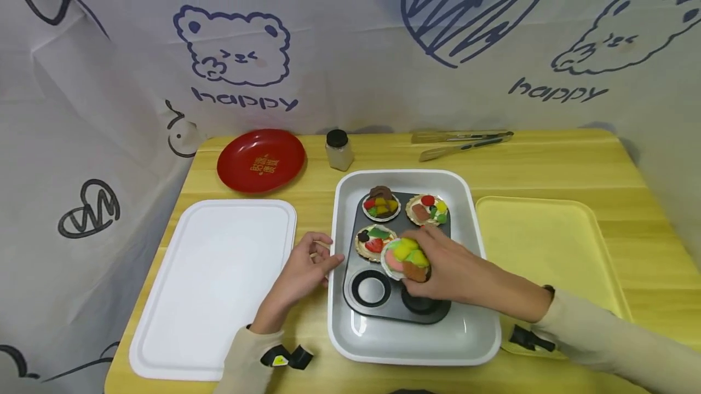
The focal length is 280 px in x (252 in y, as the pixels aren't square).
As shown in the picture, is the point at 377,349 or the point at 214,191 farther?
the point at 214,191

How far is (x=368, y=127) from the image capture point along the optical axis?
69.5 centimetres

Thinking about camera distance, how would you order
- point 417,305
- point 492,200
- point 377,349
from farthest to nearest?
point 492,200 → point 417,305 → point 377,349

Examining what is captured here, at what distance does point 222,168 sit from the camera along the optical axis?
2.061 ft

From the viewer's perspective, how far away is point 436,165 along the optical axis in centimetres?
61.4

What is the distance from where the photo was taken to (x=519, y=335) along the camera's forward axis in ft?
1.14

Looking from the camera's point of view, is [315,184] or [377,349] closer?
[377,349]

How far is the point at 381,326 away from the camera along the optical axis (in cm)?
45.1

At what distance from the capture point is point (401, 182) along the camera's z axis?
0.57 metres

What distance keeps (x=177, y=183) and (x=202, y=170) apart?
6.4 cm

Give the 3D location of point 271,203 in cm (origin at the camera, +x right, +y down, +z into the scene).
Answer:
(-17.2, 1.5, 58.2)

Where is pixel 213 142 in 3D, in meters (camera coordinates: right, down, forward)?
(-0.354, -0.154, 0.701)

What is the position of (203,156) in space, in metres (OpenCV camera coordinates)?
(-0.369, -0.111, 0.680)

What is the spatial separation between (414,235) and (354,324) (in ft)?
0.68

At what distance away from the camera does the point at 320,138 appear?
2.247 feet

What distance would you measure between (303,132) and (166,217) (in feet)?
1.26

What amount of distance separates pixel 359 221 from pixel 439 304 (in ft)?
0.70

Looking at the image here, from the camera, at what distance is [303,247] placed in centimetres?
43.1

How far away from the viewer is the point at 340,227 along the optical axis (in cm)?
54.6

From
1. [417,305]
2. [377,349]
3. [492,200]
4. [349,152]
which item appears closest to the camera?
[377,349]

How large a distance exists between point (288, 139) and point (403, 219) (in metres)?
0.34

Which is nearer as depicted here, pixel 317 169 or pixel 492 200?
pixel 492 200

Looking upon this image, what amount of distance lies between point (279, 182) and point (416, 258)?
15.07 inches
